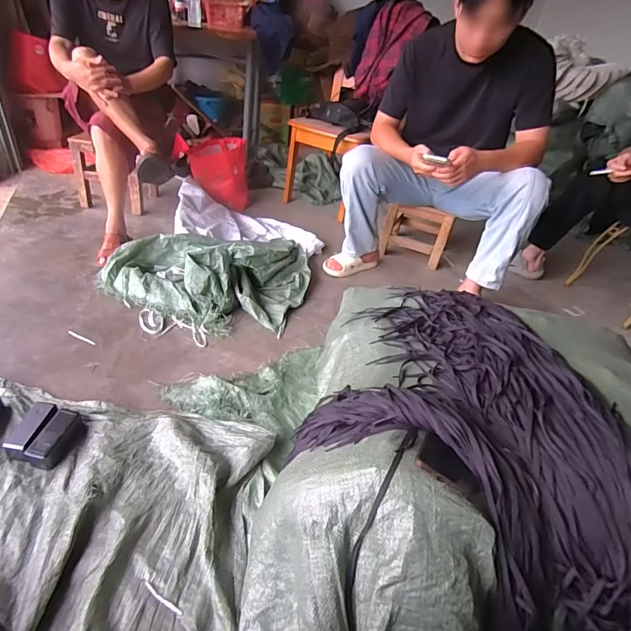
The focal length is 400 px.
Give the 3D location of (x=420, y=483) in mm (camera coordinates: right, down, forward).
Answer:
(144, 235, 577)

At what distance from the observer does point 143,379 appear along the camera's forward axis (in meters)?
1.10

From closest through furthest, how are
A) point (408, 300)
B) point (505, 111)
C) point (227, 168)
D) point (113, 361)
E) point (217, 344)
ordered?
point (408, 300)
point (113, 361)
point (217, 344)
point (505, 111)
point (227, 168)

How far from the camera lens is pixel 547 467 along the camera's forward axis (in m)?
0.65

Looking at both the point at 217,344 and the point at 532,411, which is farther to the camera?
the point at 217,344

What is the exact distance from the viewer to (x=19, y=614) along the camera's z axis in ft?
2.05

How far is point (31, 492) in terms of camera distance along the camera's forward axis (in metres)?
0.79

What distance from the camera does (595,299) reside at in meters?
1.98

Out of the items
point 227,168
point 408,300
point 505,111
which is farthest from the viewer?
point 227,168

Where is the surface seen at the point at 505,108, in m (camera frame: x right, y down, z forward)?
(0.633, -0.703, 1.434)

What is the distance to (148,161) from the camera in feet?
4.29

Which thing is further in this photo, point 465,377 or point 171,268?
point 171,268

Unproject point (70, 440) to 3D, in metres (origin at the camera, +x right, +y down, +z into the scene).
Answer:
(-0.575, 0.293, 0.885)

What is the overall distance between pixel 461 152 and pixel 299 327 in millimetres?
747

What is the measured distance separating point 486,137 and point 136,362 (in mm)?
1418

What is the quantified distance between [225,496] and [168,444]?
0.620ft

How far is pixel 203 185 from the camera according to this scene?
2.02 m

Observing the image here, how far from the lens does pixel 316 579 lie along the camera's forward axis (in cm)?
54.8

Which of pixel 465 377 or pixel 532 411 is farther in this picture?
pixel 465 377

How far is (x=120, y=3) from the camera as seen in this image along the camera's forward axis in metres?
1.55

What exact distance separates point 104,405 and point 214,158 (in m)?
1.45

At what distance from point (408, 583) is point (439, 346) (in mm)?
472

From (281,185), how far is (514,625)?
2342 mm
